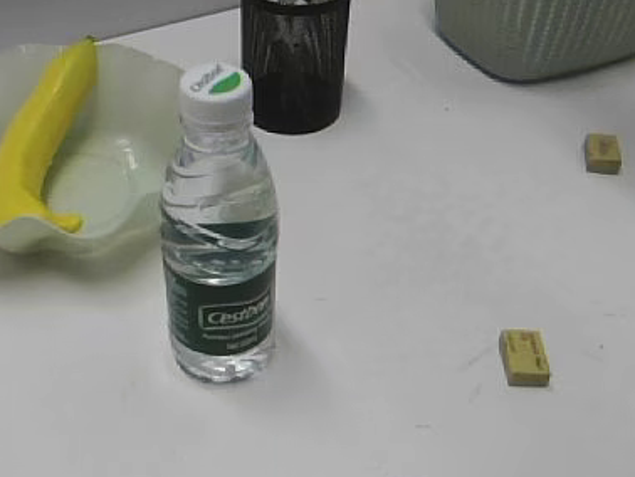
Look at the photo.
Judged by actual dimensions rather than image size, the smaller of the bottle @ [217, 195] and the small yellow eraser @ [524, 355] is the small yellow eraser.
The horizontal direction the small yellow eraser @ [524, 355] must move in the image to reach the bottle @ [217, 195] is left.
Vertical direction in the photo, the small yellow eraser @ [524, 355] to the bottle @ [217, 195]: up.
